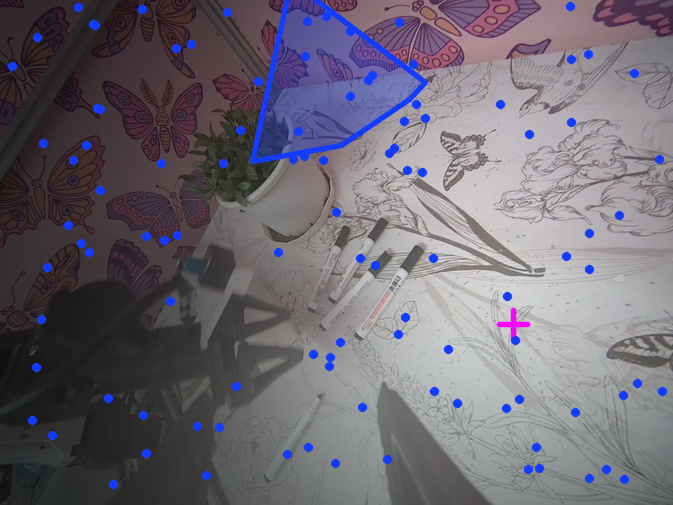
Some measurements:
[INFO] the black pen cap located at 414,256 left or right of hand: right
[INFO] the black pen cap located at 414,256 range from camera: 368mm
